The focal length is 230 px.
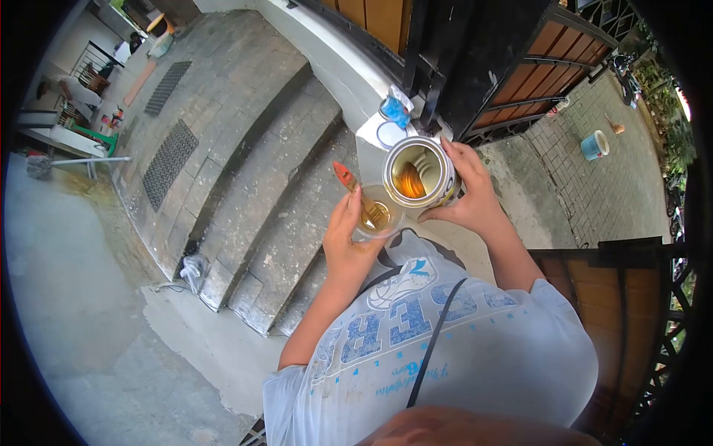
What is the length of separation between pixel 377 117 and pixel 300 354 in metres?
0.630

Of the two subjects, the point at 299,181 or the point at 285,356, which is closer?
the point at 285,356

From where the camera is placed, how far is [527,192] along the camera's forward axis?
5.478ft

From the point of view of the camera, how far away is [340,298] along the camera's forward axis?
1.132ft

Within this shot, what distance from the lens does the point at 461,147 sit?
0.311 metres

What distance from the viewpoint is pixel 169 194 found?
3.379ft

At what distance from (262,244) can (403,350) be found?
46.68 inches

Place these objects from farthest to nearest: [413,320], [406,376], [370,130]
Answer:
[370,130] → [413,320] → [406,376]

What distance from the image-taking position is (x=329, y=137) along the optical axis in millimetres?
1232

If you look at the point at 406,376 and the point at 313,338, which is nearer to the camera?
the point at 406,376

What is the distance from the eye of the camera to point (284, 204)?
1.246 m

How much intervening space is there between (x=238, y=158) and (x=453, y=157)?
1129 mm

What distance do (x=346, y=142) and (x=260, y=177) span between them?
20.06 inches

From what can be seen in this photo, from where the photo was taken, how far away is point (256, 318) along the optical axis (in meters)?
1.187

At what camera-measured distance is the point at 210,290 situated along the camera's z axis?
42.52 inches

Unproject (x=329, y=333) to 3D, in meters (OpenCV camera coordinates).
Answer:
(-0.036, 0.175, 0.309)

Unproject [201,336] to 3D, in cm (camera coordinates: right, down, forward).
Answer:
(-73.6, 57.7, 80.5)

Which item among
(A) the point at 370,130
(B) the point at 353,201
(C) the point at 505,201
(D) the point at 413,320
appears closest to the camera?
(D) the point at 413,320

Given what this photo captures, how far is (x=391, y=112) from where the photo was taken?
62.2 centimetres

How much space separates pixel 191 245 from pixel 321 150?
3.062 feet

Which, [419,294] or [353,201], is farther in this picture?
[353,201]

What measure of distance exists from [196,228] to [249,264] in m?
0.373

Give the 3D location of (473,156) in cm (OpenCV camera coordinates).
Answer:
(17.8, -9.1, 29.9)
